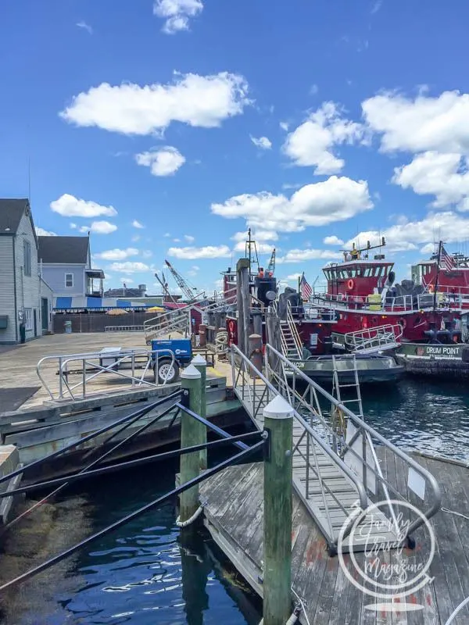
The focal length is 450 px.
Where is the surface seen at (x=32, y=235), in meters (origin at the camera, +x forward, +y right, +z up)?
(31.38, -14.16, 5.40)

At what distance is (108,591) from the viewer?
19.5 feet

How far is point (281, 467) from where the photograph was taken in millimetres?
4328

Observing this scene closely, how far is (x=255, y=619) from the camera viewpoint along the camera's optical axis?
525 cm

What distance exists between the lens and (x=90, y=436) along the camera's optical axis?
5520 millimetres

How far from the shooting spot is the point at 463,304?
27.8 metres

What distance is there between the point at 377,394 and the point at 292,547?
15.0m

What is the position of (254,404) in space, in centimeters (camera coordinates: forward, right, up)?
(933, 42, -191)

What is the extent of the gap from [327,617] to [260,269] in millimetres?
21777

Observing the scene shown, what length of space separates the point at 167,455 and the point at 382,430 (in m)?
11.3

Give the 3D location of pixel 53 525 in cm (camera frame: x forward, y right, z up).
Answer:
(743, -300, -353)

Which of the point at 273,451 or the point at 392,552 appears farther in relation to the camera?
the point at 392,552

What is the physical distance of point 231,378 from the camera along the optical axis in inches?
492

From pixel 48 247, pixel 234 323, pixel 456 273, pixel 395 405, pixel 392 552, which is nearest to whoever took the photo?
pixel 392 552

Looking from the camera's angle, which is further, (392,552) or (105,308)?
(105,308)

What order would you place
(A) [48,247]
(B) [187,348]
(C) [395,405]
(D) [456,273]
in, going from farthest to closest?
(A) [48,247] → (D) [456,273] → (C) [395,405] → (B) [187,348]

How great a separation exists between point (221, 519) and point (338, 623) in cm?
249

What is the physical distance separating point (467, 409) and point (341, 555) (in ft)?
46.1

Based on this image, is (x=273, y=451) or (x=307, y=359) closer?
(x=273, y=451)

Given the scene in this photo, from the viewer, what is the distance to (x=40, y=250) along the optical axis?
46781mm

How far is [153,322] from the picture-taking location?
45188 millimetres

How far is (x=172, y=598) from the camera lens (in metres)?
5.81

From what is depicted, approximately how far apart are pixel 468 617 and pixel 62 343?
25.0m
